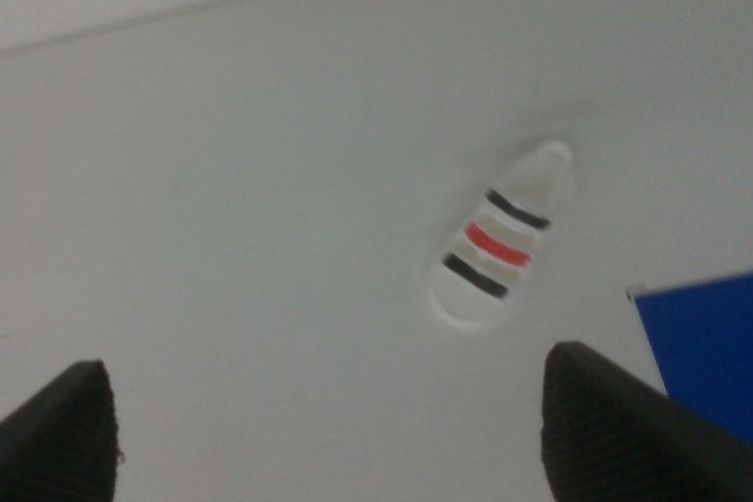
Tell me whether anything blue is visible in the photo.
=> Yes, there is.
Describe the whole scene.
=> A small, pale, elongated object with two black stripes and a red one between them rests on a plain, light grey or white surface. Part of a flat blue item shows at the right edge. Two dark gripper fingers reach in from the lower corners, and the image is slightly blurry.
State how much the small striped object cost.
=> The photo doesn't show what it cost, so I can't tell.
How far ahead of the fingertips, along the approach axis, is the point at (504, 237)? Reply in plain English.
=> 29.3 cm or so.
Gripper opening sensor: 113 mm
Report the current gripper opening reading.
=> 113 mm
